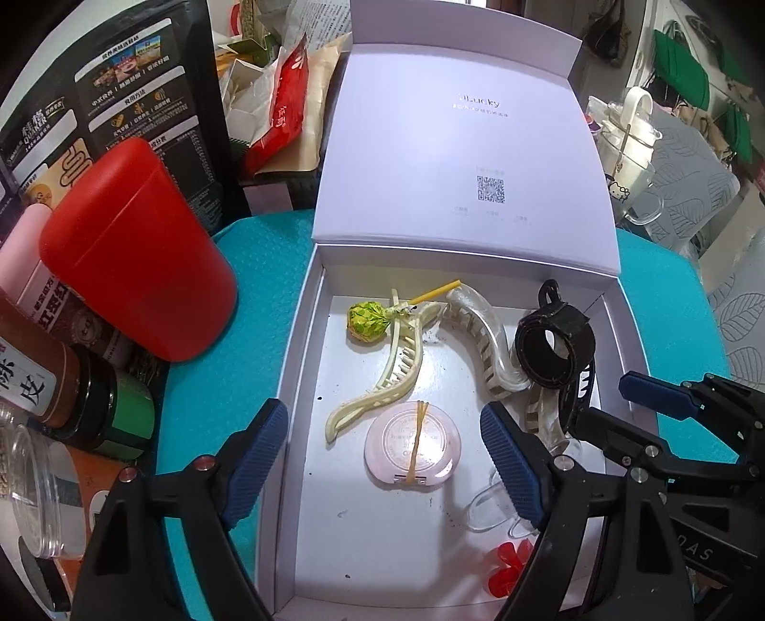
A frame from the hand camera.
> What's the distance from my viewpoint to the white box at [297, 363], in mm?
About 151 mm.
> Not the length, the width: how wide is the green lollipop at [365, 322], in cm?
About 2.7 cm.
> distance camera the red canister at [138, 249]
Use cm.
About 11.6 cm.
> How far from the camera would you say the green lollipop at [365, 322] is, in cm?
About 17.9 cm.
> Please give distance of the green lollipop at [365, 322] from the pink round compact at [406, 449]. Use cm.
About 7.9 cm.
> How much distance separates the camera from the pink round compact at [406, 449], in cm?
About 15.4 cm.
